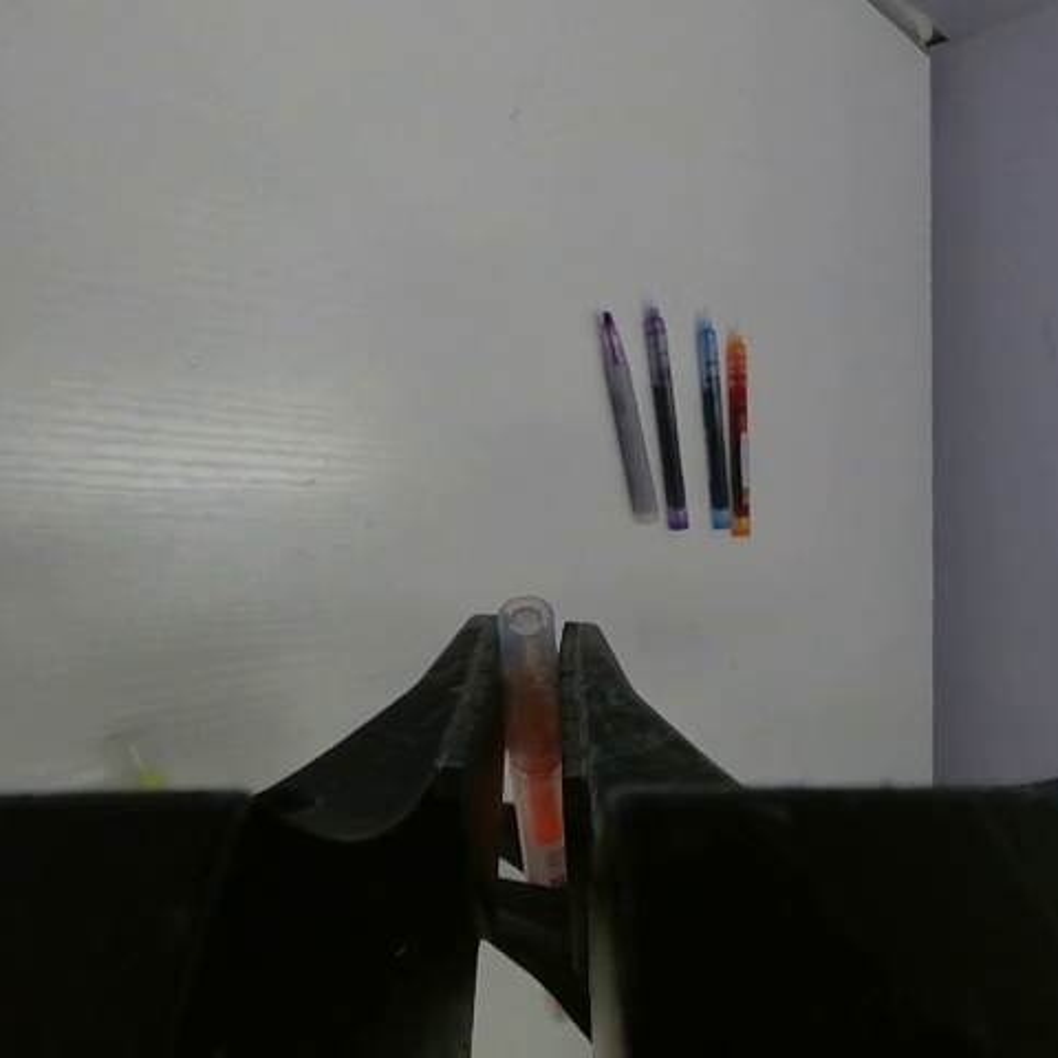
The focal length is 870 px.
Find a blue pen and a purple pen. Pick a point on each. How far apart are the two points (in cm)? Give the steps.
Blue pen: pixel (710, 380), depth ≈ 47.2 cm
Purple pen: pixel (613, 358), depth ≈ 41.7 cm
Gap in the image plane ≈ 5.6 cm
Depth gap = 47.2 − 41.7 = 5.5 cm
Total distance = √(gap in the image plane² + depth gap²) = √(5.6² + 5.5²) = 7.8 cm
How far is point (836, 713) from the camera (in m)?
0.58
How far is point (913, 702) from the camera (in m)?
0.67
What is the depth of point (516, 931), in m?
0.17
